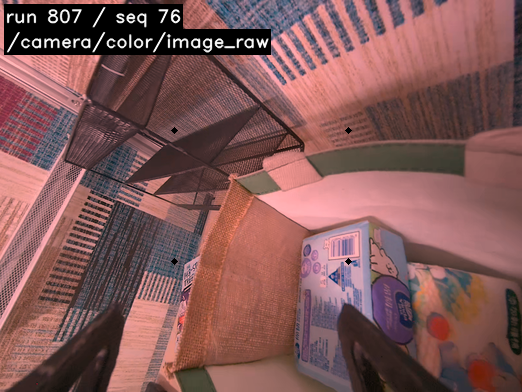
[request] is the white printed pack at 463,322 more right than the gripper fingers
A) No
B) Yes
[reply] B)
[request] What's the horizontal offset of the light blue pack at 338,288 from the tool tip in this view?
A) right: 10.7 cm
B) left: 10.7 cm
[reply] A)
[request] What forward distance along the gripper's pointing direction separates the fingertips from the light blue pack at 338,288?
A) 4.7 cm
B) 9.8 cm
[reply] B)
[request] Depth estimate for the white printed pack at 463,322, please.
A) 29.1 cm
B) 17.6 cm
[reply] B)
